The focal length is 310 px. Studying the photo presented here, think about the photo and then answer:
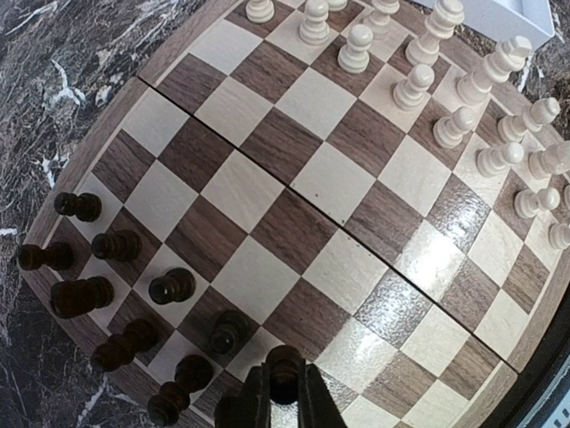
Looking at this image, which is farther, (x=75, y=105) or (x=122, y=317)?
(x=75, y=105)

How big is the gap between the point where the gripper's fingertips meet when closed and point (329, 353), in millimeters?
47

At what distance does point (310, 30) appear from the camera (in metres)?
0.139

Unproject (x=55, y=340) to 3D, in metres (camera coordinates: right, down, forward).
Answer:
(-0.157, 0.089, 0.165)

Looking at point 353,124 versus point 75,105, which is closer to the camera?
point 353,124

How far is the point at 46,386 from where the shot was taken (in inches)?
6.39

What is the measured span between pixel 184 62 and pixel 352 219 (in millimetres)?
122

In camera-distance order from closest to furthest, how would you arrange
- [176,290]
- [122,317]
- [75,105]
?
1. [176,290]
2. [122,317]
3. [75,105]

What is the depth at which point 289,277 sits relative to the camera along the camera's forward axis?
0.449ft

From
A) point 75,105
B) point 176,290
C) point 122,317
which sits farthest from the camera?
point 75,105

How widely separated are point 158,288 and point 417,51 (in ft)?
0.558

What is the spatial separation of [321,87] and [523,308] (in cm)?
16.6

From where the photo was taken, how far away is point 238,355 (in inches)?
5.31

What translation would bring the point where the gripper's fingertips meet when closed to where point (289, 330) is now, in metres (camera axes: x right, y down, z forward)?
(0.003, -0.001, 0.042)

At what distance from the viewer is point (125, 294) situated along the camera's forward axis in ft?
0.461

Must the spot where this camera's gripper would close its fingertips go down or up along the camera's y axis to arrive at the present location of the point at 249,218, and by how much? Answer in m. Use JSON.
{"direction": "up", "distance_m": 0.052}

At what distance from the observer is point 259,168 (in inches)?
5.59

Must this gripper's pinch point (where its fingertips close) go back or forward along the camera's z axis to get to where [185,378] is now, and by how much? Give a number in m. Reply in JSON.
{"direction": "forward", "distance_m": 0.025}

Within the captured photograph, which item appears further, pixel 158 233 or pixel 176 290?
pixel 158 233

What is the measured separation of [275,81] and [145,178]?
0.082 m

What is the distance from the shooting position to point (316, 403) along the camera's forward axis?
0.220ft

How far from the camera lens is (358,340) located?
0.132m

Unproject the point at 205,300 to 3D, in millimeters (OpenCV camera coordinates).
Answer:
(-34, 40, 138)

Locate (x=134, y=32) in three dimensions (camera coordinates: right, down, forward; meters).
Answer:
(-0.107, -0.137, 0.184)

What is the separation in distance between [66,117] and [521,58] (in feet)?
0.912

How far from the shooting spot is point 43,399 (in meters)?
0.161

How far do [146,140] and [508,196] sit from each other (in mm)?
198
